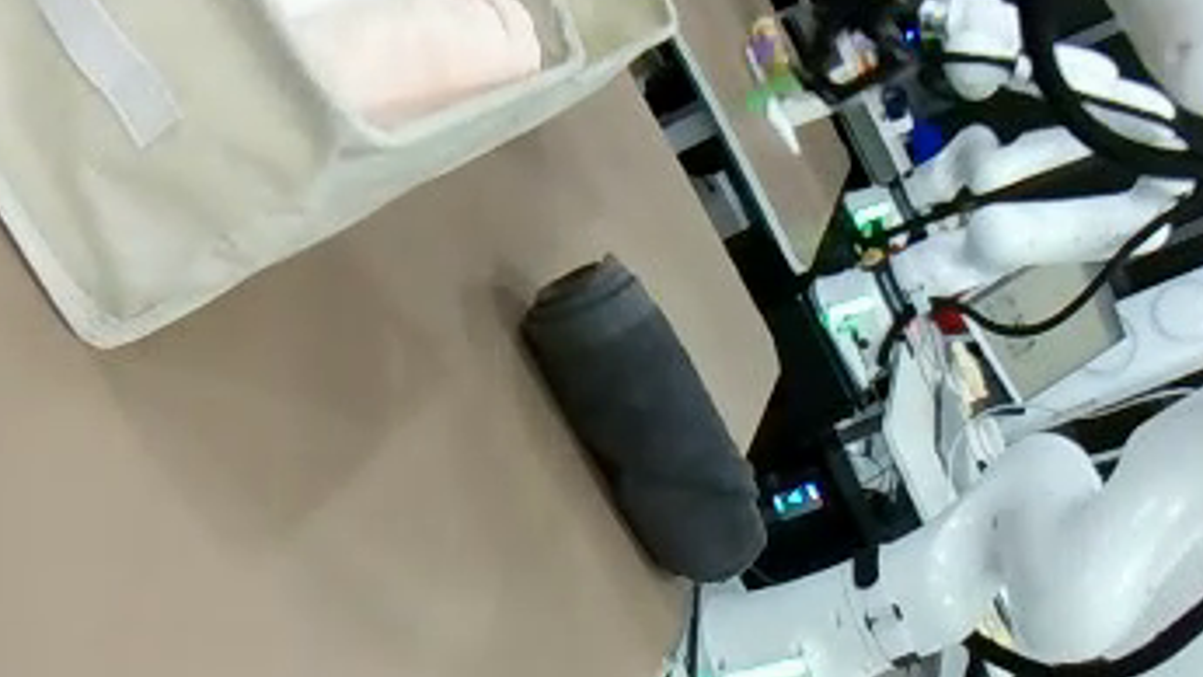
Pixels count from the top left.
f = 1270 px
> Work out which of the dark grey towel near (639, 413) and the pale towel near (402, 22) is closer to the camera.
The pale towel, it seems.
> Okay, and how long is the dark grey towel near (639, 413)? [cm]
20.7cm.
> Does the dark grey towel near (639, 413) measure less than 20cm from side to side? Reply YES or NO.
YES
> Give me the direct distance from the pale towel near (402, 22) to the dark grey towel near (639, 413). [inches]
Best guess: 11.8in.
